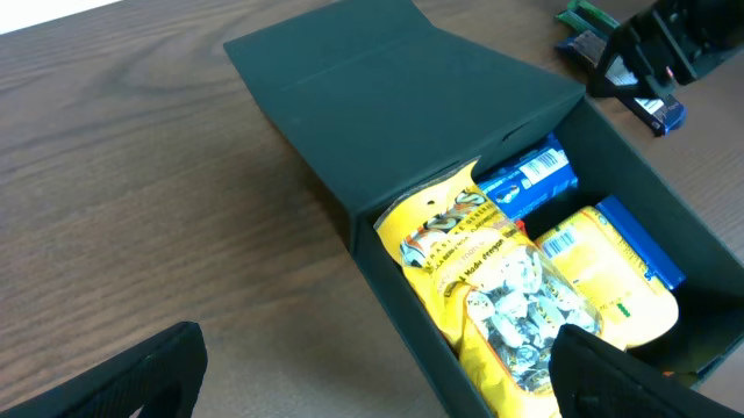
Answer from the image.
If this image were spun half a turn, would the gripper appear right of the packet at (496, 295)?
yes

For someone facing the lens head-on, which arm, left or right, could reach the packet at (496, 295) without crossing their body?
left

